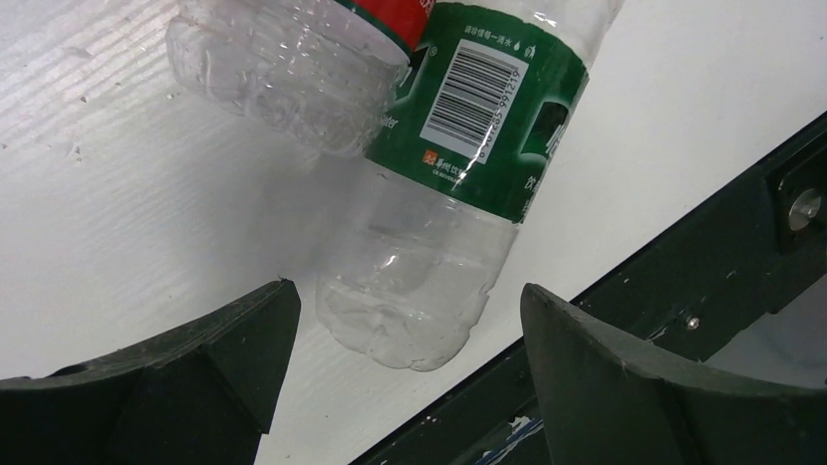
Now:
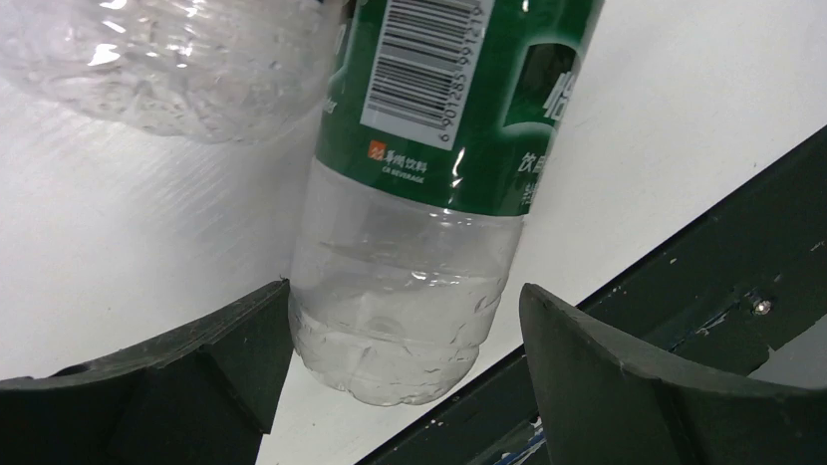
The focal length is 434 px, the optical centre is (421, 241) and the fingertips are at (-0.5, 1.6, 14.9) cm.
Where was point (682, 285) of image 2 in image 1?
[632, 301]
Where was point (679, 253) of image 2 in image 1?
[630, 274]
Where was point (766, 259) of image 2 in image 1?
[695, 282]
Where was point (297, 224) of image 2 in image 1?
[338, 218]
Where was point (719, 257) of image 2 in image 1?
[661, 279]
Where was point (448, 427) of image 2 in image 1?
[441, 424]
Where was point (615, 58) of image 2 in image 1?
[589, 119]
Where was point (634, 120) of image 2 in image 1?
[601, 165]
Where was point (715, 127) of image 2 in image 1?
[658, 175]
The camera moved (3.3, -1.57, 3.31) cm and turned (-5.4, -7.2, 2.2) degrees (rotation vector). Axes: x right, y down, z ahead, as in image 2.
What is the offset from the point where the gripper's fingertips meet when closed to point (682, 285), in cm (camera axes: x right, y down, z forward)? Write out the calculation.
In image 1: (632, 301)
Lens distortion: small
Corrected for the turn = (632, 301) rotated by (5.4, 7.2, -2.2) degrees = (704, 253)
Disparity in y = 253 − 285 = -32 px
Pixels from centre = 253 − 241 = 12 px
Depth = (focal length × move down − pixels from centre × move ahead) ÷ disparity = (434 × (-1.57) − 12 × 3.31) ÷ (-32) = (-681.38 − 39.72) ÷ (-32) = -721.1 ÷ (-32) = 22.5 cm
Right of the camera ≈ 13.7 cm
Down from the camera ≈ 2.3 cm
From the fingertips = (right, down, depth) − fingertips = (13.7, 2.3, 22.5) − (-0.5, 1.6, 14.9) = (14.2, 0.7, 7.6) cm
Is that point where the fingertips would close? no
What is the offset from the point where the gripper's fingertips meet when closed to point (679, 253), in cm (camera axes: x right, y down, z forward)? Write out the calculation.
In image 1: (630, 274)
Lens distortion: small
Corrected for the turn = (630, 274) rotated by (5.4, 7.2, -2.2) degrees = (702, 224)
Disparity in y = 224 − 253 = -29 px
Pixels from centre = 224 − 241 = -17 px
Depth = (focal length × move down − pixels from centre × move ahead) ÷ disparity = (434 × (-1.57) − (-17) × 3.31) ÷ (-29) = (-681.38 − (-56.27)) ÷ (-29) = -625.11 ÷ (-29) = 21.6 cm
Right of the camera ≈ 13.0 cm
Down from the camera ≈ 0.6 cm
From the fingertips = (right, down, depth) − fingertips = (13.0, 0.6, 21.6) − (-0.5, 1.6, 14.9) = (13.5, -1.0, 6.7) cm
Is that point where the fingertips would close? no
